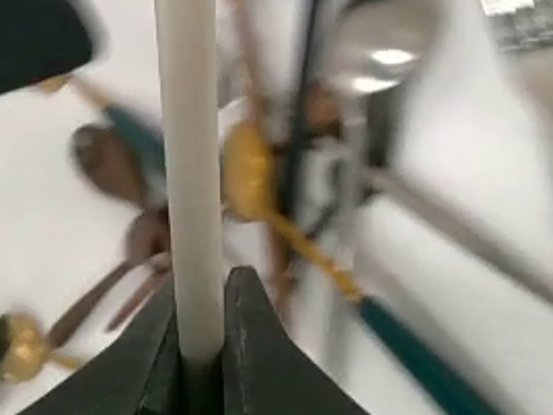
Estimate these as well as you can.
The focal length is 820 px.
How do pixel (91, 54) and pixel (494, 206) compare, which is closer to the camera? pixel (91, 54)
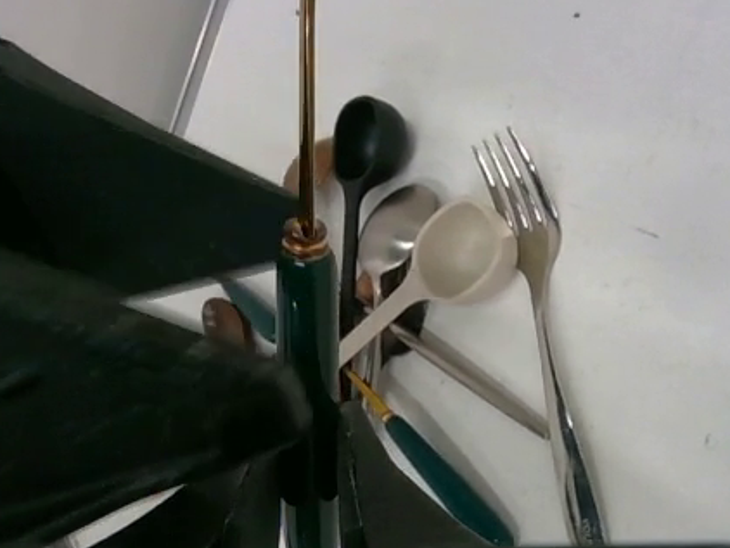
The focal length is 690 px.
How do pixel (147, 479) and pixel (201, 322) compare, which is closer to the camera? pixel (147, 479)
